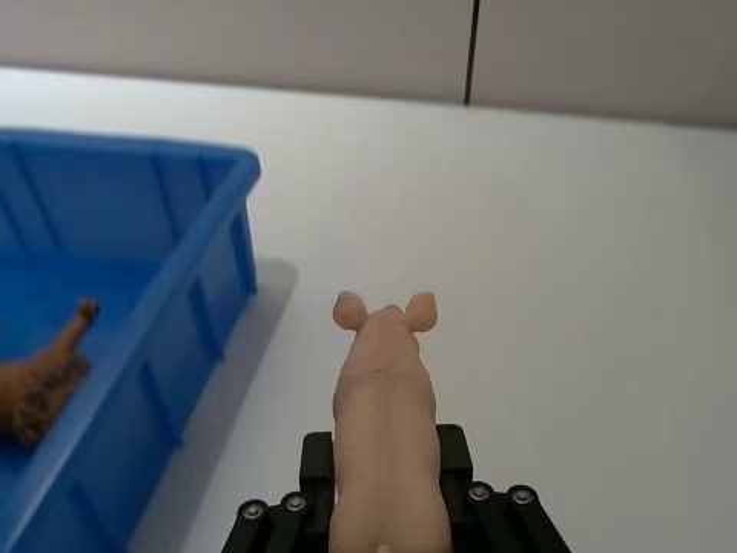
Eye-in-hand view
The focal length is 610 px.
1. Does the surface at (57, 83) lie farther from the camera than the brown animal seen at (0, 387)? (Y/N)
Y
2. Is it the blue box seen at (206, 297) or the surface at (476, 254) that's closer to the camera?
Of the blue box seen at (206, 297) and the surface at (476, 254), the one in front from the camera's view is the blue box seen at (206, 297).
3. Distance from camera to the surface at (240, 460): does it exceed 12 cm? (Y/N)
Y
